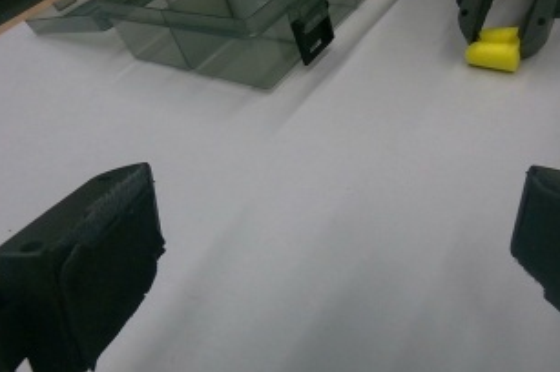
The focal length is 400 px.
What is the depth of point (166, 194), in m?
0.182
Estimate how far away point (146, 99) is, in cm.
24.0
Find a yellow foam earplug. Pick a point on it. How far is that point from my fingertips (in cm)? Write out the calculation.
Where the fingertips would meet: pixel (343, 205), depth: about 11.2 cm
Yellow foam earplug: pixel (491, 53), depth: about 18.7 cm
Forward = object depth - fingertip depth = 18.7 - 11.2 = 7.5 cm
Right of the fingertips: about 7.7 cm
Down from the fingertips: about -7.1 cm
Straight-line distance = sqrt(forward^2 + right^2 + down^2) = sqrt(7.5^2 + 7.7^2 + (-7.1)^2) = 12.9 cm
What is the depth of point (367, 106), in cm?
19.3
